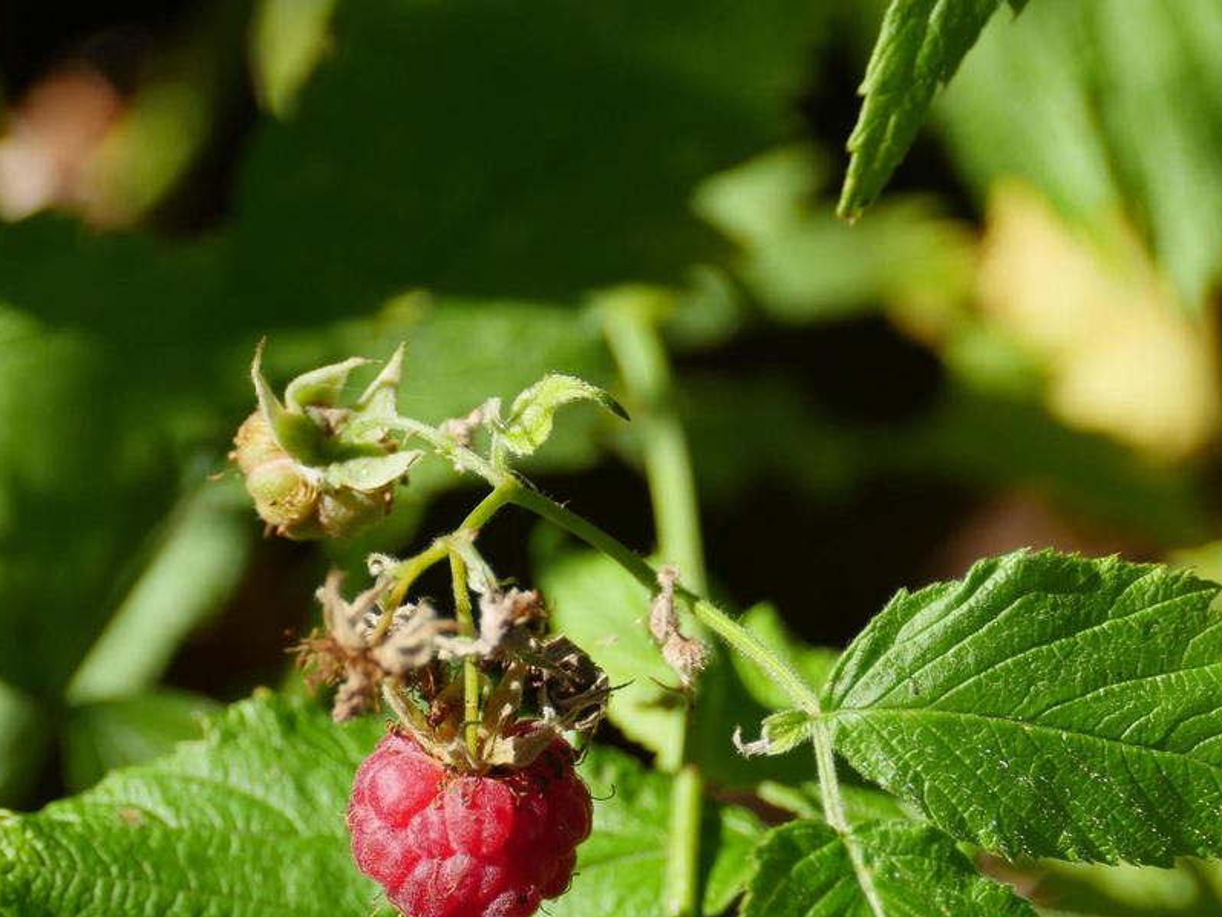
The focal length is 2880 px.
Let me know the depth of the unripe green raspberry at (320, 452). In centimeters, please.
~17.4 centimeters
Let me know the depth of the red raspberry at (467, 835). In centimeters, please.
~17.8 centimeters
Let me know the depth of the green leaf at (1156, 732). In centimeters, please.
~18.0 centimeters
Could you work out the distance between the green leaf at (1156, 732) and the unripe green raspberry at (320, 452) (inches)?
~2.1 inches
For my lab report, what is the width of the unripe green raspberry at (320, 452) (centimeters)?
~1.0 centimeters
